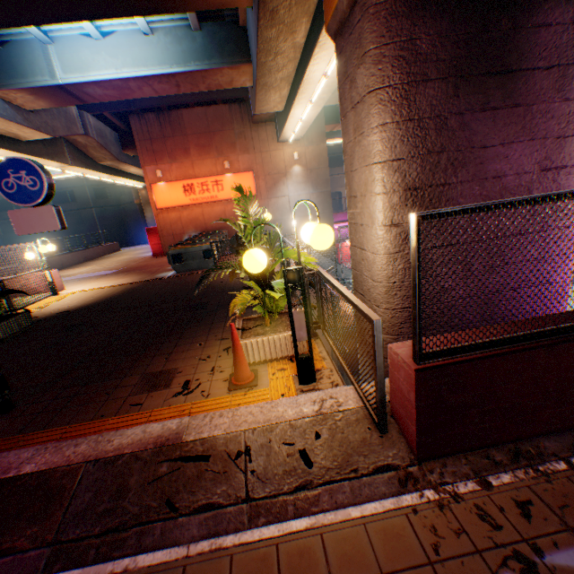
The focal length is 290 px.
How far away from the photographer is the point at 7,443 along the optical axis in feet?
11.2

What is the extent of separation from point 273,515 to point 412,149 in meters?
4.09

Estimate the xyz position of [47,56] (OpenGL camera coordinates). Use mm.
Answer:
(-8719, 8360, -10430)

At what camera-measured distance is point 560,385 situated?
2580 mm

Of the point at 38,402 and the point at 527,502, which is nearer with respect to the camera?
the point at 527,502

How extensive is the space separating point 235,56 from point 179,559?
1420cm

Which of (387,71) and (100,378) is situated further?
(100,378)

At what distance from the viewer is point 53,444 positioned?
3.22 m

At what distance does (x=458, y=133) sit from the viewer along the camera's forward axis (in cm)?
352

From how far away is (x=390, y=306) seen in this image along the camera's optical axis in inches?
161

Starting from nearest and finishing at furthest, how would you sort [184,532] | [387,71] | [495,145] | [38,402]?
1. [184,532]
2. [387,71]
3. [495,145]
4. [38,402]

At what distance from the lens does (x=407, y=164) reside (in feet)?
11.6

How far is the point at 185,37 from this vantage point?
1076 centimetres

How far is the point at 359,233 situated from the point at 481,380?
265 cm

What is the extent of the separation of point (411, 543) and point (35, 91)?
16500mm

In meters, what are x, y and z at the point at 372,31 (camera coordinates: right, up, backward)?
(0.96, 2.87, -3.22)

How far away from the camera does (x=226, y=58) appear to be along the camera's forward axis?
11.1 metres

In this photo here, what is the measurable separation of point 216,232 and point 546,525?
1781 cm

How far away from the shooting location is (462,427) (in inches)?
101

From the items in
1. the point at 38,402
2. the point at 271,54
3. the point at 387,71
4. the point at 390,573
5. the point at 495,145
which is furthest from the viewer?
the point at 271,54

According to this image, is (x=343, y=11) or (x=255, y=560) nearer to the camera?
(x=255, y=560)

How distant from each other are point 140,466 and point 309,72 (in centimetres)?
1091

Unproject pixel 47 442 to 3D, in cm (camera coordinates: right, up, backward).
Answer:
(-278, -181, -334)
